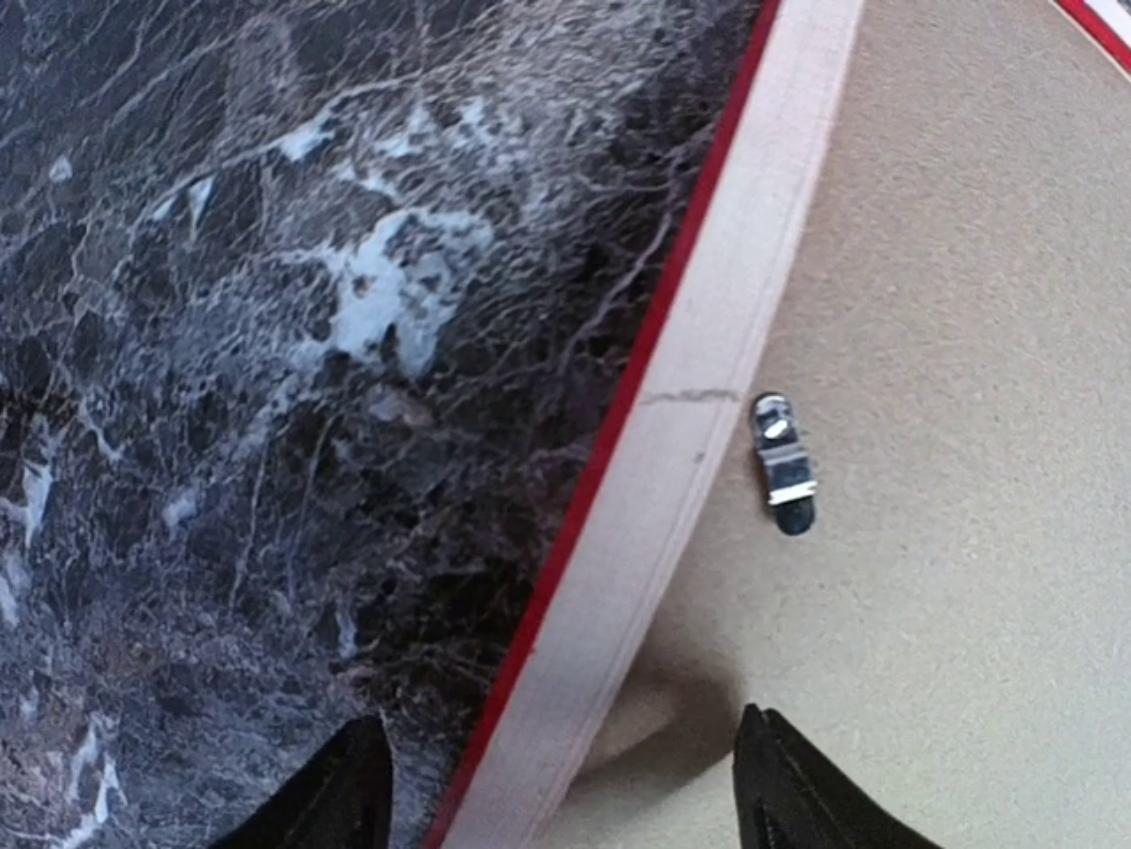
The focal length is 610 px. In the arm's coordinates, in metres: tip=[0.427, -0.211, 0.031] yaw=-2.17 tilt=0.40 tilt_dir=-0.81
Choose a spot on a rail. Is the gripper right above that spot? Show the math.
Rail: at (707, 407)
Where the gripper would land: (564, 748)
Gap right in the picture ≈ 0.021 m
Gap up in the picture ≈ 0.056 m
Picture right, in the arm's axes = (cos(yaw), sin(yaw)) = (cos(-2.17), sin(-2.17)) = (-0.564, -0.826)
Picture up, in the arm's axes = (-sin(yaw), cos(yaw)) = (0.826, -0.564)
Move = gap right · picture right + gap up · picture up = 0.021 · (-0.564, -0.826) + 0.056 · (0.826, -0.564) = (0.034, -0.049) m
Target = tip + move = (0.427, -0.211) + (0.034, -0.049) = (0.461, -0.260) m
Distance to move = √(0.034² + (-0.049)²) = 0.060 m
Lined up (within 0.02 m)? 0.060 ≥ 0.02, so no
